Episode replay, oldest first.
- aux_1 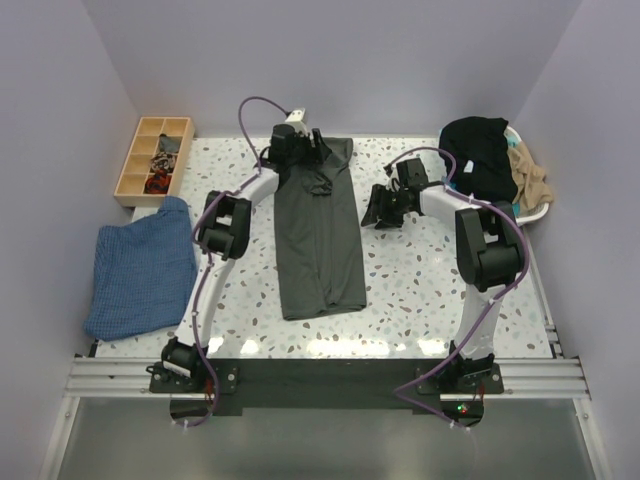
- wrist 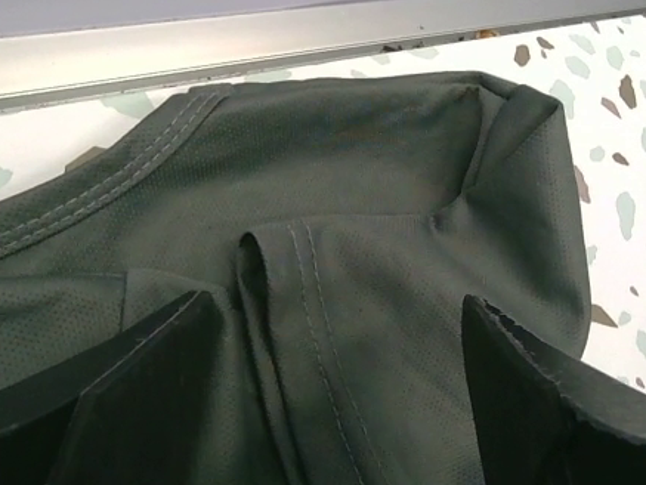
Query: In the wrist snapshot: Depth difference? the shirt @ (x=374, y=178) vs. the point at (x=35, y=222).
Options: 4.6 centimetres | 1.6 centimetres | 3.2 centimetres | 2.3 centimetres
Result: 4.6 centimetres
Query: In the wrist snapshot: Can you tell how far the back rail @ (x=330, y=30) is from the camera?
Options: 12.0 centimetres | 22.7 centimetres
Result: 22.7 centimetres
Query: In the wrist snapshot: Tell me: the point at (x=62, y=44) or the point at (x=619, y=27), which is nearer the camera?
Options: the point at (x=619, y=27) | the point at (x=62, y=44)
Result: the point at (x=62, y=44)
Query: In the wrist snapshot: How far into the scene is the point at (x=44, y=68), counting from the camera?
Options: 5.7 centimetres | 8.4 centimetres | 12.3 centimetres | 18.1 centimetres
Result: 18.1 centimetres
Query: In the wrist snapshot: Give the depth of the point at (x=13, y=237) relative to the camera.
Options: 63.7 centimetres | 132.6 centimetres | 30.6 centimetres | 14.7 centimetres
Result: 14.7 centimetres
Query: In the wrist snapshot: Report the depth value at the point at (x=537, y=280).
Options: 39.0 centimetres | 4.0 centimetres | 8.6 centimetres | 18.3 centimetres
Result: 18.3 centimetres
